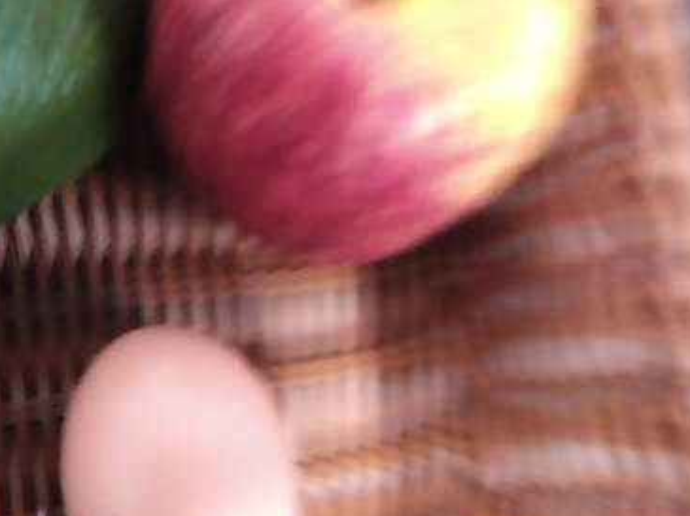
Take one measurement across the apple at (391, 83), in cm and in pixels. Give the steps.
Actual size ≈ 7.1 cm
Endpoints: (146, 83), (579, 83)
Size in pixels = 579 - 146 = 433 px
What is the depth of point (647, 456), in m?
0.16
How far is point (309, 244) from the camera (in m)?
0.15
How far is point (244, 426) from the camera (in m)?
0.15
